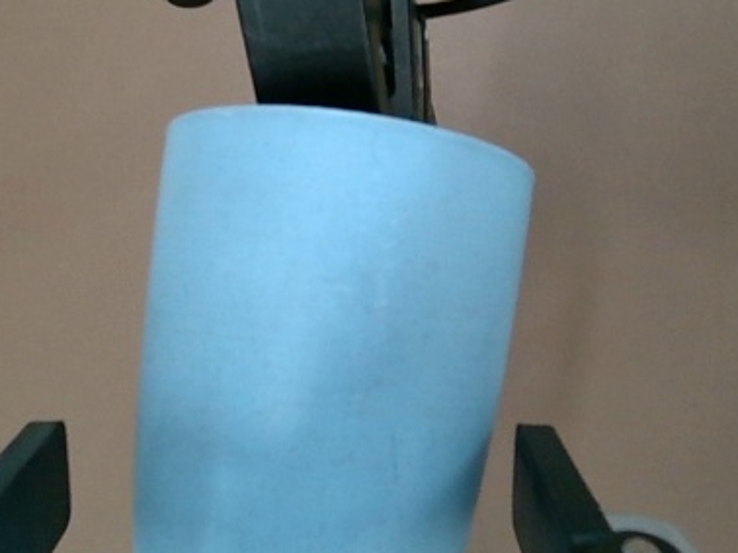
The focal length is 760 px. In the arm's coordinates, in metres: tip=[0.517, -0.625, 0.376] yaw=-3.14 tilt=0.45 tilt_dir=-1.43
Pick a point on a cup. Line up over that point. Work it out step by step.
Cup: pixel (332, 370)
Where the gripper would land: (290, 470)
Offset right in the picture ≈ 0.012 m
Offset up in the picture ≈ 0.018 m
Picture right, in the arm's axes = (cos(yaw), sin(yaw)) = (cos(-3.14), sin(-3.14)) = (-1.000, -0.002)
Picture up, in the arm's axes = (-sin(yaw), cos(yaw)) = (0.002, -1.000)
Move = offset right · picture right + offset up · picture up = 0.012 · (-1.000, -0.002) + 0.018 · (0.002, -1.000) = (-0.012, -0.018) m
New position = tip + move = (0.517, -0.625) + (-0.012, -0.018) = (0.505, -0.643) m
Distance to move = √((-0.012)² + (-0.018)²) = 0.022 m
Lined up already (within 0.02 m)? 0.022 ≥ 0.02, so no
